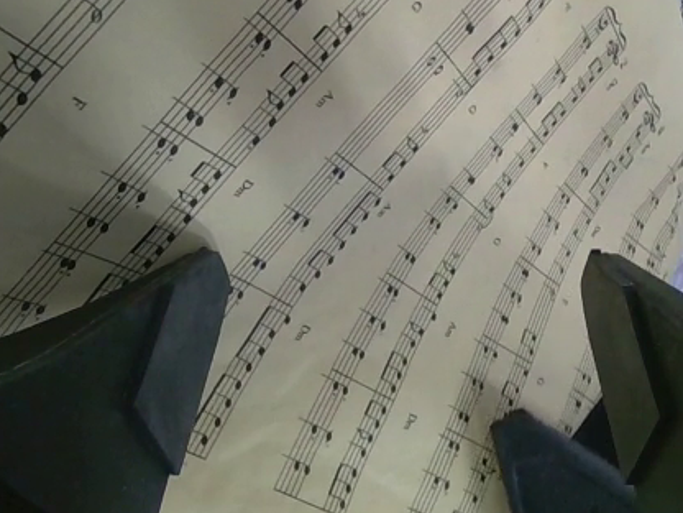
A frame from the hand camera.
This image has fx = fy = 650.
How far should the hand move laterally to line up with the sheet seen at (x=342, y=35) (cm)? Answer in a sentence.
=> Laterally, the sheet seen at (x=342, y=35) lies away from the gripper tips by 1.2 centimeters to the left.
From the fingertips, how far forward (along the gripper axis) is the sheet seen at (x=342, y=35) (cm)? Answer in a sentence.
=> Looking down the gripper's axis, the fingertips are behind the sheet seen at (x=342, y=35) by 3.3 centimeters.
